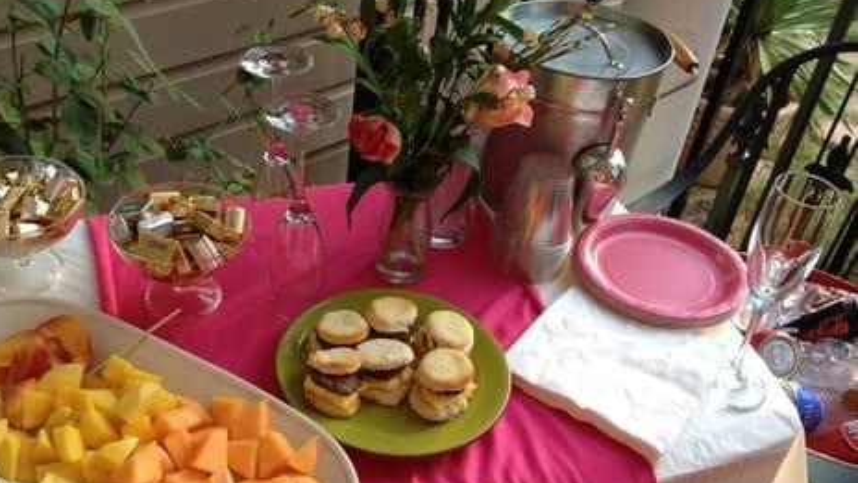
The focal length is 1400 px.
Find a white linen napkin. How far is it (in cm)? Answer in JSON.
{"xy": [620, 371], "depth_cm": 130.1}
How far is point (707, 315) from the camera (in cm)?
135.9
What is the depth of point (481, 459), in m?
1.210
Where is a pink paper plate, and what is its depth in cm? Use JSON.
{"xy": [661, 271], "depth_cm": 142.6}
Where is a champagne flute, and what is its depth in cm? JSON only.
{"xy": [779, 263], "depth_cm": 130.8}
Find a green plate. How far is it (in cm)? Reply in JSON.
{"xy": [402, 417], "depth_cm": 121.7}
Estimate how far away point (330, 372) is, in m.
1.208
